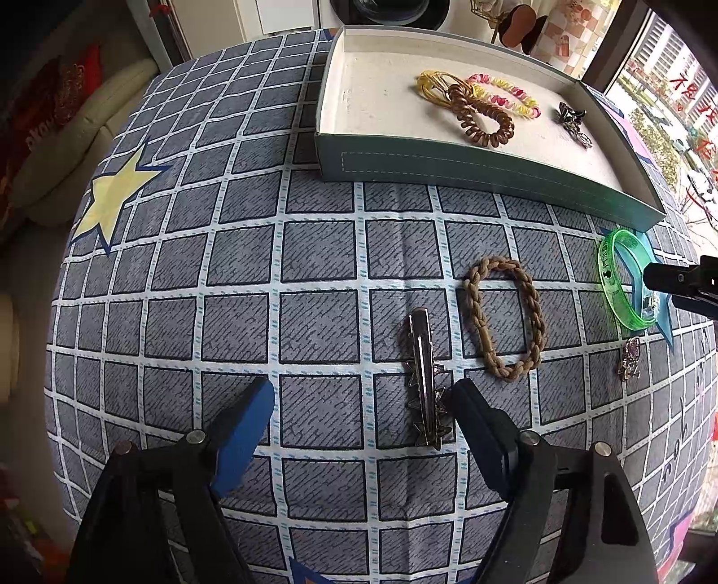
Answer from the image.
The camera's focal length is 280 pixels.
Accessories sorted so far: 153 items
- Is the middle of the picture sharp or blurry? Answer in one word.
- Sharp
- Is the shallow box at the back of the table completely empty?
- No, there are a few small accessories in it.
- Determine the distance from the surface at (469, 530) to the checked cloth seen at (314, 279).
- 15.2 cm
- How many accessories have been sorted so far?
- 153 items
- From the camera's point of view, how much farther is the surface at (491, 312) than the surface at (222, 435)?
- 5.9 cm
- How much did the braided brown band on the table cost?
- Can't tell from the photo.
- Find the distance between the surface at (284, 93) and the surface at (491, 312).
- 23.3 cm
